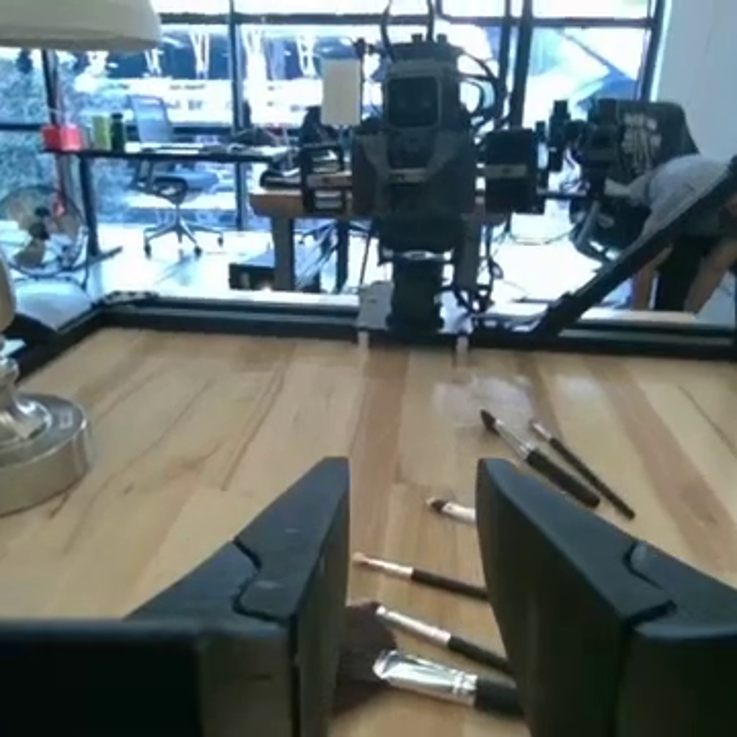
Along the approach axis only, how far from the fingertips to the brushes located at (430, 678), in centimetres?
Approx. 13.5cm
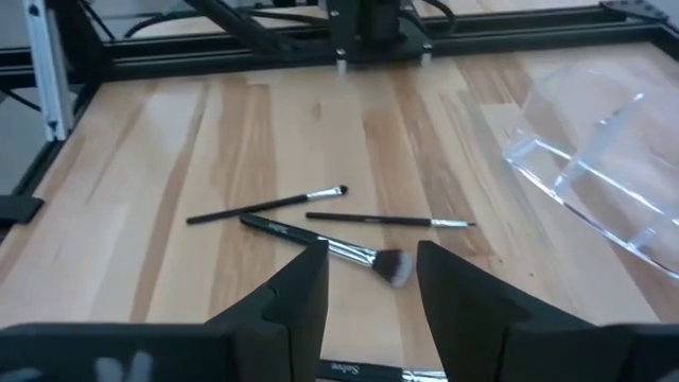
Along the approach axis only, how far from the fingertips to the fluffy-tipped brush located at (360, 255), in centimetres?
Approx. 13.3cm
